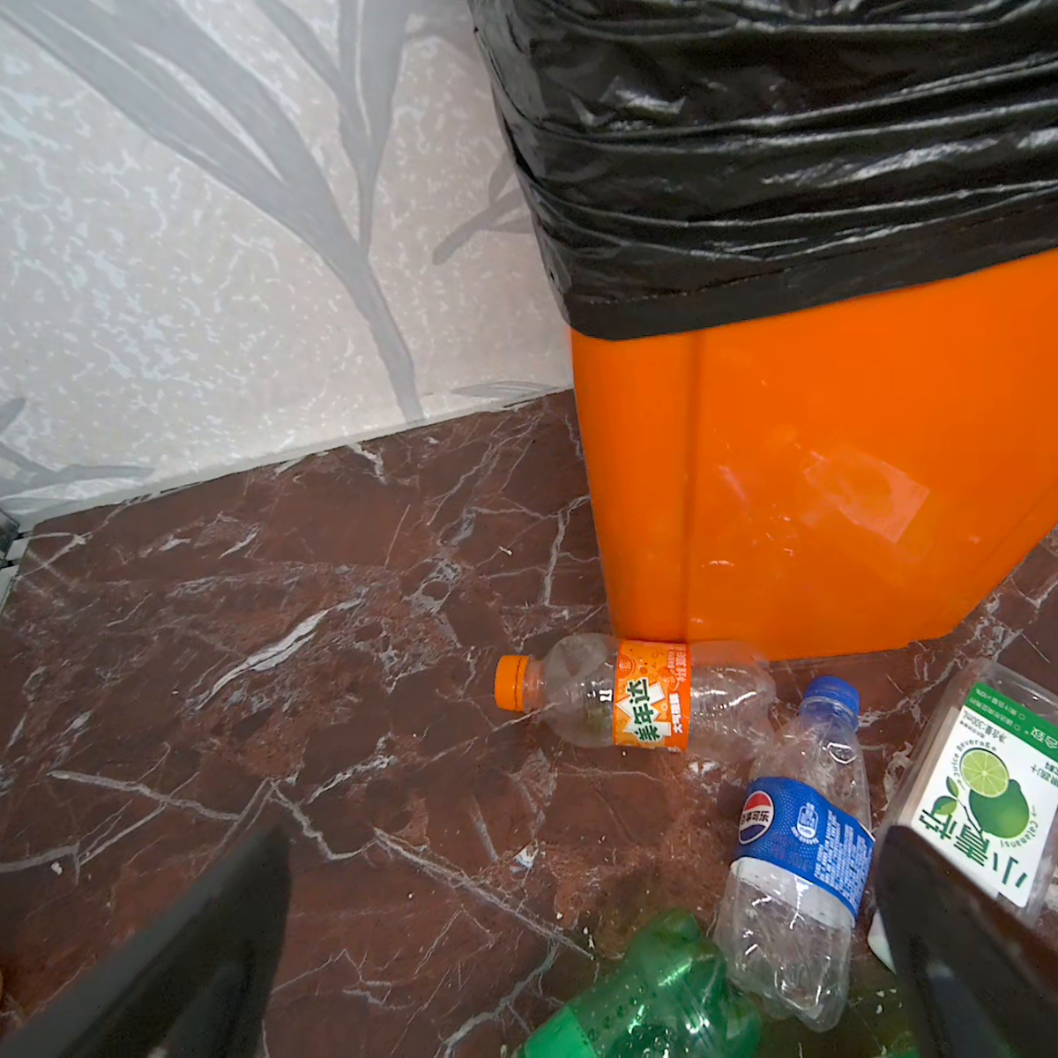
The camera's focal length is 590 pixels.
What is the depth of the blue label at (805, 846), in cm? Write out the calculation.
True size ≈ 3.8 cm
Edges: (793, 873), (827, 799)
Size in the image = √((827 − 793)² + (873 − 799)²) = 81 px
Depth = focal length × true size ÷ size in the image = 590 × 3.8 ÷ 81 = 27.7 cm
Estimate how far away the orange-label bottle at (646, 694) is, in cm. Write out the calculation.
True size ≈ 4.1 cm
Edges: (613, 692), (690, 698)
Size in the image = √((690 − 613)² + (698 − 692)²) = 77 px
Depth = focal length × true size ÷ size in the image = 590 × 4.1 ÷ 77 = 31.4 cm
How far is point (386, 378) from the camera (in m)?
0.548
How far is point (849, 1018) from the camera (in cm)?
28.2
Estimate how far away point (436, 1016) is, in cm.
29.5
